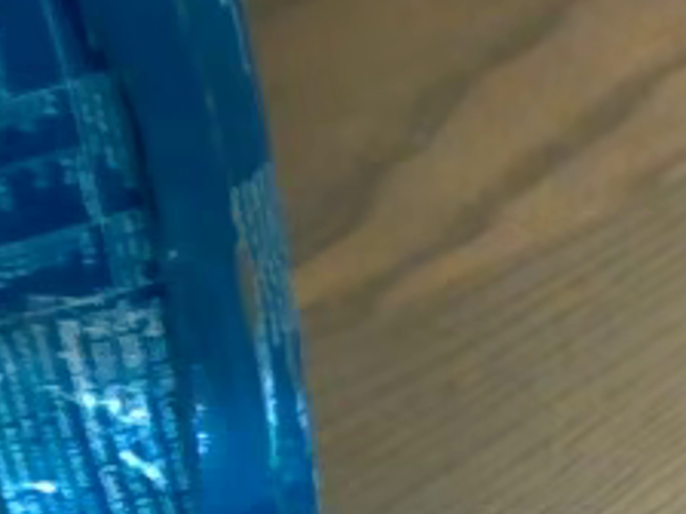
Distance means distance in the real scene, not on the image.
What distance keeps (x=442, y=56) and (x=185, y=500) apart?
90 millimetres

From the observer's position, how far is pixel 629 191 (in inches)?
8.21

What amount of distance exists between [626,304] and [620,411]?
0.024m

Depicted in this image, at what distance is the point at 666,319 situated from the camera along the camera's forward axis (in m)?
0.225

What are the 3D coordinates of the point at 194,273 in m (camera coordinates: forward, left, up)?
(0.113, 0.017, -0.002)

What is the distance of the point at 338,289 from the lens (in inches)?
6.60

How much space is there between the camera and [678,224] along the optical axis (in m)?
0.221

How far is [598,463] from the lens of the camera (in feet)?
0.724

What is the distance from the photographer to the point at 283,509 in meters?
0.128

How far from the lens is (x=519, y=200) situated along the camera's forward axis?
19.0 centimetres

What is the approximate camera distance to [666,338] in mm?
226

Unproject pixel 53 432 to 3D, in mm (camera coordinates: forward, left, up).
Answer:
(111, 33, -20)

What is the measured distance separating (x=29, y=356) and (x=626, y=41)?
0.450 ft

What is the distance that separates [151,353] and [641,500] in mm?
158

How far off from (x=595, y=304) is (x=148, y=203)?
12.5 cm

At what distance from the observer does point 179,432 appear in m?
0.117

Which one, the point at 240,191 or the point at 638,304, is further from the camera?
the point at 638,304

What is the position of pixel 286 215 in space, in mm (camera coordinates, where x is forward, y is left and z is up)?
(159, 9, 6)

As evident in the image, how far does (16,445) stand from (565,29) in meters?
0.126
